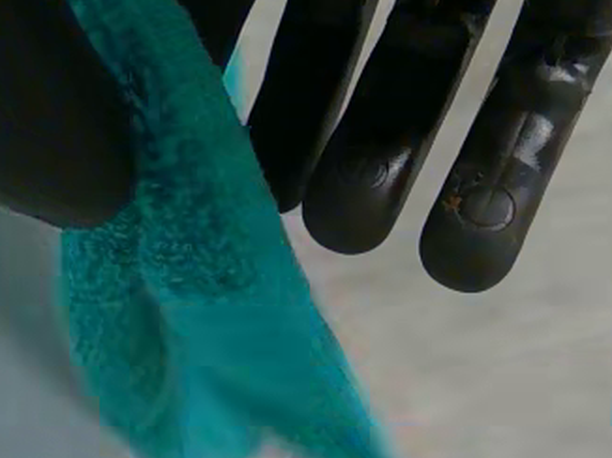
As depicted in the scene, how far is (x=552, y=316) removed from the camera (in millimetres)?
569

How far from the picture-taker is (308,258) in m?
0.621

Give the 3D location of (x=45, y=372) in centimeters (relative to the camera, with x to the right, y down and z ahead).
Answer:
(-16.7, 9.2, 46.0)

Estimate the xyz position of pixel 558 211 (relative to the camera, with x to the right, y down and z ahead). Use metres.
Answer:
(0.191, -0.013, 0.583)

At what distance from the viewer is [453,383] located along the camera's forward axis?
1.884 ft

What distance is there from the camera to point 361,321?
60.0cm

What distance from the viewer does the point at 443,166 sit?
0.609m

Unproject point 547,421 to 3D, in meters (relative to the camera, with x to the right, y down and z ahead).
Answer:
(0.177, 0.143, 0.555)

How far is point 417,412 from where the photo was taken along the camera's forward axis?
57.6cm

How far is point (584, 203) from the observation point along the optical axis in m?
0.580

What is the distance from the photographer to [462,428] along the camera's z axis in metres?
0.567

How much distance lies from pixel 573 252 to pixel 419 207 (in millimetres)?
120

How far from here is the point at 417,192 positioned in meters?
0.609
